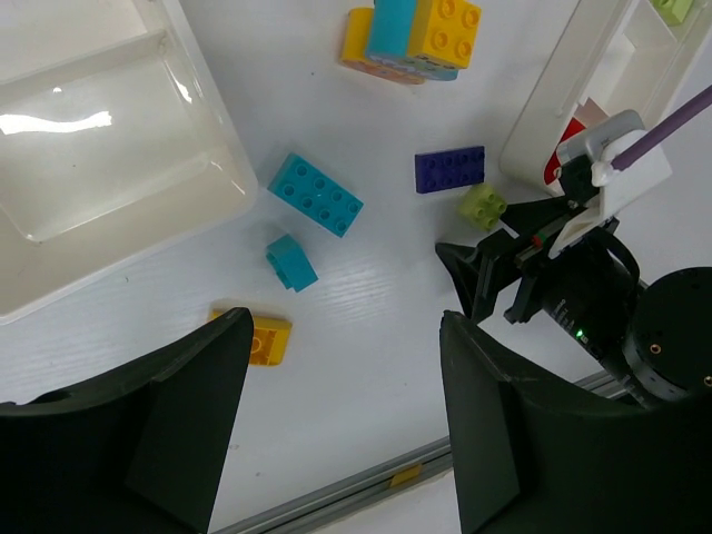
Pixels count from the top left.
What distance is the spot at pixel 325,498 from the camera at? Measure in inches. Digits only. 16.9
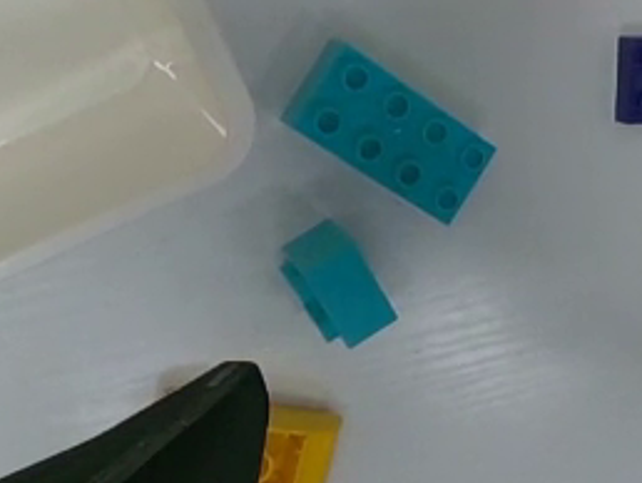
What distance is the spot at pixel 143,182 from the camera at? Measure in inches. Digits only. 9.2
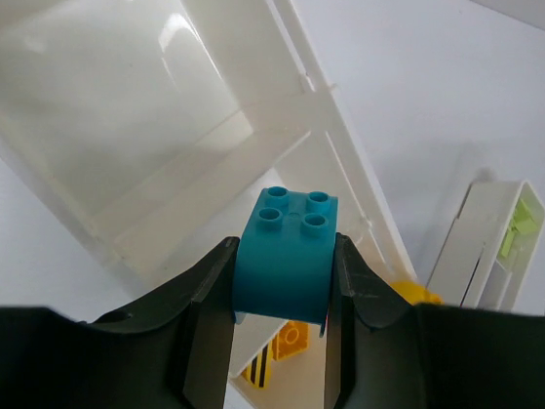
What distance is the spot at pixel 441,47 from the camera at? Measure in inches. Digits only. 15.6
